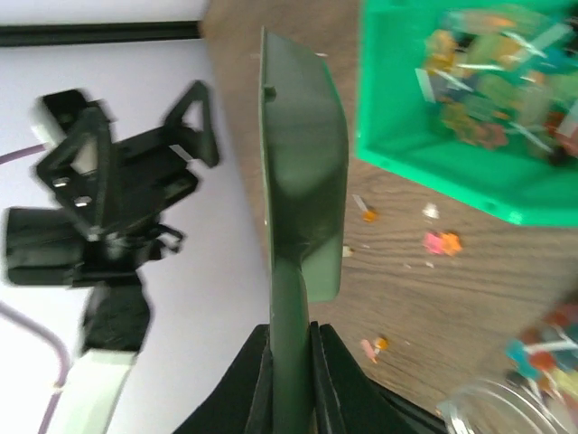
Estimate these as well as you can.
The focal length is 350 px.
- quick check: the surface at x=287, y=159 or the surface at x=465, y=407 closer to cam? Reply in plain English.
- In the depth comparison of the surface at x=287, y=159 and the surface at x=465, y=407, the closer one is the surface at x=287, y=159.
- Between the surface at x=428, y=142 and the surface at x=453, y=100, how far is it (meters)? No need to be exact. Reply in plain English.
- The vector from the surface at x=453, y=100 to the surface at x=428, y=142 has a length of 0.04 m.
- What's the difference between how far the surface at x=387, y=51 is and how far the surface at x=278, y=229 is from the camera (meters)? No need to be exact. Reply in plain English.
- Subtracting the depth of the surface at x=278, y=229 from that of the surface at x=387, y=51 gives 0.17 m.
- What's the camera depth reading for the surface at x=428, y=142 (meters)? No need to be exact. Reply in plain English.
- The surface at x=428, y=142 is at a depth of 0.30 m.
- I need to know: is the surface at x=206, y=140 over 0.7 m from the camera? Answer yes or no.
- no
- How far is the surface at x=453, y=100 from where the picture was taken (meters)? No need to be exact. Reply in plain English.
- The camera sees the surface at x=453, y=100 at a depth of 0.29 m.
